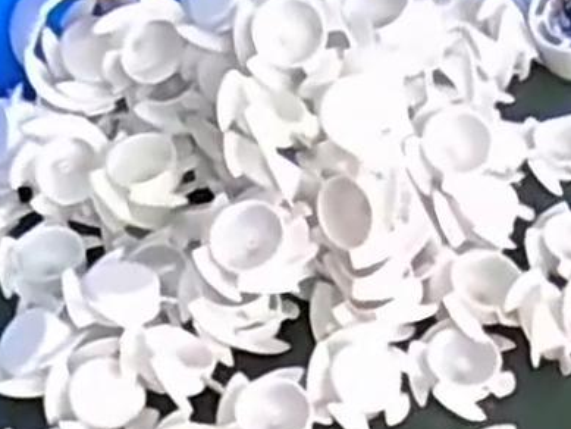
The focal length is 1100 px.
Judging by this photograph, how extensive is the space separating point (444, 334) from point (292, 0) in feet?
0.462

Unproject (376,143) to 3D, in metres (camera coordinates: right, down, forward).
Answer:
(0.035, -0.027, 0.424)

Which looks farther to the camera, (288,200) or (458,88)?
(458,88)

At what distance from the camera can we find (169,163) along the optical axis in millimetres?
444

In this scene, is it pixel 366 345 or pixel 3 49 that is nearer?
pixel 366 345

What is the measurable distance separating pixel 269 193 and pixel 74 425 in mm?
109

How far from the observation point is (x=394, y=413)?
1.339 feet

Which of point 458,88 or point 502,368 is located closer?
point 502,368

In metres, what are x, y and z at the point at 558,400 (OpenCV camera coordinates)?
(0.105, 0.071, 0.413)

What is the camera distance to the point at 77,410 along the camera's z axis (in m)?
0.395

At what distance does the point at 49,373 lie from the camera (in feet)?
1.314

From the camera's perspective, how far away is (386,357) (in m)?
0.413

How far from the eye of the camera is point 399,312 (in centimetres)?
41.2

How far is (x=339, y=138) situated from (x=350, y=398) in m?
0.098

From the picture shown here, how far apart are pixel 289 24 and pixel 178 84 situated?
0.064 m

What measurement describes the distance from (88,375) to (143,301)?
0.110 ft

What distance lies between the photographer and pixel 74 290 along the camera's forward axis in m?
0.415

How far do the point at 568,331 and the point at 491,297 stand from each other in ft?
0.109

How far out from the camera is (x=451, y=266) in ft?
1.400

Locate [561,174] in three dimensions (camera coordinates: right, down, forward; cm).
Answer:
(12.3, -1.8, 48.5)

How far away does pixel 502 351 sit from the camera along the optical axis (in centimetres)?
41.5
